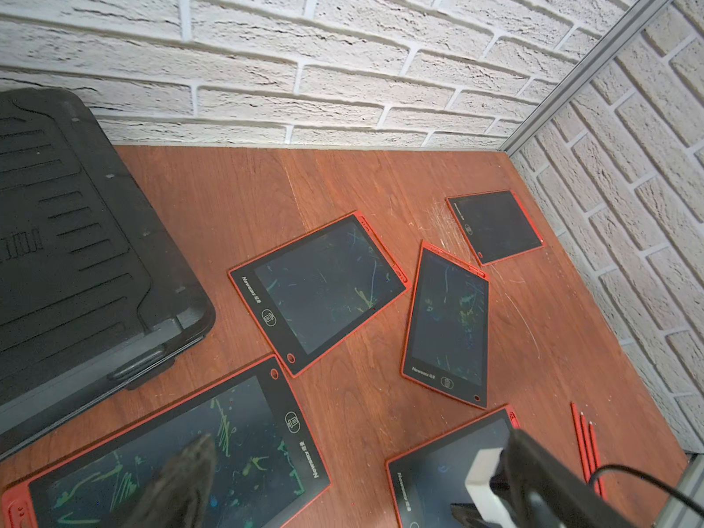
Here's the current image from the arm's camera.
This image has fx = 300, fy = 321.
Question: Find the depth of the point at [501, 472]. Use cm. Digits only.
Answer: 20.0

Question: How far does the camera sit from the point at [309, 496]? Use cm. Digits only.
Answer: 29.6

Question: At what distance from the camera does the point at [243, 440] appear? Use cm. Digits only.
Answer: 29.9

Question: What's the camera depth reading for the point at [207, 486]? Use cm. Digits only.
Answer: 8.8

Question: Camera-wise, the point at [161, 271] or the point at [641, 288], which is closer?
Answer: point at [161, 271]

